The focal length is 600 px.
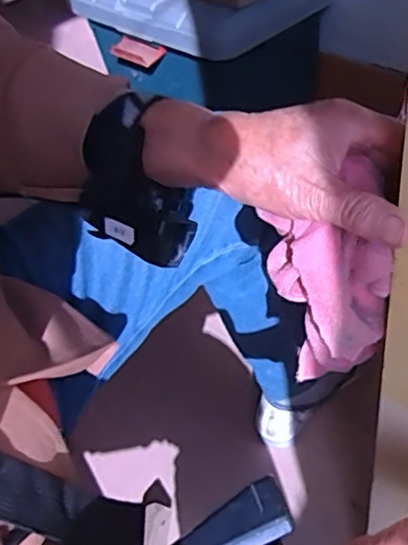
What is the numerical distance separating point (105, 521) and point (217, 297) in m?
0.33

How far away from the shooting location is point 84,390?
488mm

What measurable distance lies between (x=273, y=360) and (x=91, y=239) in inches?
12.18

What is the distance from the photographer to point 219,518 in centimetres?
31.3

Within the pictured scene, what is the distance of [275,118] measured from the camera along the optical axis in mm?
295

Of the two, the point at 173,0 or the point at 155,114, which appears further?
the point at 173,0

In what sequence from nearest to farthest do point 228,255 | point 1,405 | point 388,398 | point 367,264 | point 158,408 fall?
point 367,264 → point 1,405 → point 388,398 → point 228,255 → point 158,408

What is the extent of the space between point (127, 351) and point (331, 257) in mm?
265

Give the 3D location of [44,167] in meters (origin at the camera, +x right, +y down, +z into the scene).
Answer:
(-0.089, -0.060, 0.352)

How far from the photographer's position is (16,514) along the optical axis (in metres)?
0.31

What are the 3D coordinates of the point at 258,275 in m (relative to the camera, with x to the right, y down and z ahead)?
(0.059, 0.003, 0.630)

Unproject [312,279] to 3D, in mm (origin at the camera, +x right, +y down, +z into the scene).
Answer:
(59, 4, 314)

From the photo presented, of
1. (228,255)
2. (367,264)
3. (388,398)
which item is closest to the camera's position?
(367,264)

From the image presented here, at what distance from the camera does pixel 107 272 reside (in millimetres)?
509

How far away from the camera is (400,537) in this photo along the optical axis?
0.28 m

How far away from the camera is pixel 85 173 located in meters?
0.34

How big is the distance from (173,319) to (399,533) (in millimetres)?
725

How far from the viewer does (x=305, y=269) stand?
1.020 feet

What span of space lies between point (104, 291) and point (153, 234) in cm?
17.5

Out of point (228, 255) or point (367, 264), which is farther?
point (228, 255)

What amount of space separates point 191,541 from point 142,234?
0.540 feet

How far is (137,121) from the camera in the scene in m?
0.31
